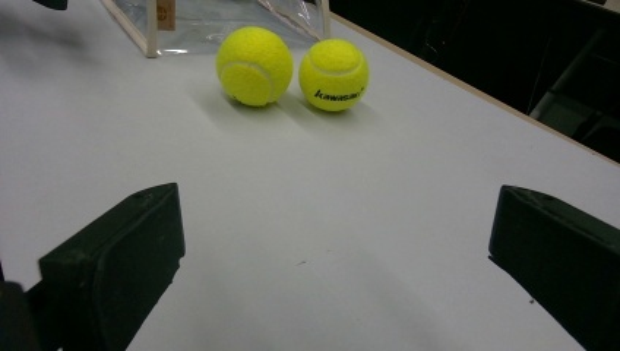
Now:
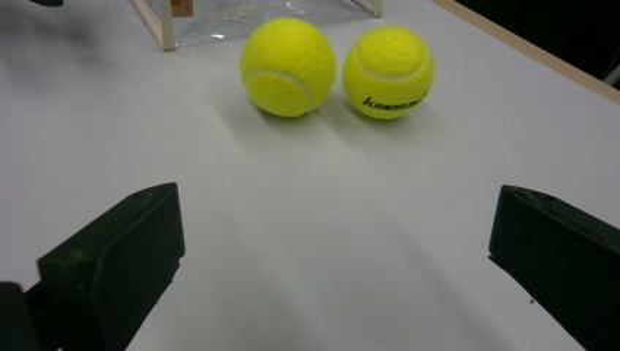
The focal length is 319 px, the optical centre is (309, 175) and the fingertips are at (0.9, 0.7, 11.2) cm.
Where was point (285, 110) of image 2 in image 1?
[253, 96]
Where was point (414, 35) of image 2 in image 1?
[352, 45]
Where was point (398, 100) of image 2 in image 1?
[342, 91]
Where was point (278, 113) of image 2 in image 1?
[247, 101]
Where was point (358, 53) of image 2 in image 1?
[310, 56]
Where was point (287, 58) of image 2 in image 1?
[254, 52]
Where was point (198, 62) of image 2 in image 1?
[177, 67]
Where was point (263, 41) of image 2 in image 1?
[236, 40]
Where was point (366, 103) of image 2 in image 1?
[317, 95]
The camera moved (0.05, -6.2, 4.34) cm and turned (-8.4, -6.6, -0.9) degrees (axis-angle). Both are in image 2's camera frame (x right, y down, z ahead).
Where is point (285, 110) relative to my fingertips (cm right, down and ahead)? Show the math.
Same point in image 1: (253, 96)
Lens distortion: small
With the camera's turn undone = (253, 96) rotated by (8.4, 6.6, 0.9) degrees = (290, 45)
Shift in y = 45 - 110 = -65 px
Pixels from centre = 45 - 175 = -130 px
Depth = (focal length · move down - pixels from centre · move ahead) / shift = (319 · (-6.2) - (-130) · 4.34) / (-65) = (-1977.8 - (-564.2)) / (-65) = -1413.6 / (-65) = 21.7 cm
Right of the camera = (x - centre x) · depth / focal length = (285 - 309) · 21.7 / 319 = -1.6 cm
Down from the camera = (y - centre y) · depth / focal length = (110 - 175) · 21.7 / 319 = -4.4 cm
From the fingertips = (right, down, depth) - fingertips = (-1.6, -4.4, 21.7) - (0.9, 0.7, 11.2) = (-2.5, -5.1, 10.5) cm
Is that point where the fingertips would close? no
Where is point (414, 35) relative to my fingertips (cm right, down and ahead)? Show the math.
Same point in image 1: (352, 45)
Lens distortion: small
With the camera's turn undone = (352, 45) rotated by (8.4, 6.6, 0.9) degrees = (398, -16)
Shift in y = -16 - 35 = -51 px
Pixels from centre = -16 - 175 = -191 px
Depth = (focal length · move down - pixels from centre · move ahead) / shift = (319 · (-6.2) - (-191) · 4.34) / (-51) = (-1977.8 - (-828.94)) / (-51) = -1148.86 / (-51) = 22.5 cm
Right of the camera = (x - centre x) · depth / focal length = (414 - 309) · 22.5 / 319 = 7.4 cm
Down from the camera = (y - centre y) · depth / focal length = (35 - 175) · 22.5 / 319 = -9.9 cm
From the fingertips = (right, down, depth) - fingertips = (7.4, -9.9, 22.5) - (0.9, 0.7, 11.2) = (6.5, -10.6, 11.3) cm
Is that point where the fingertips would close? no
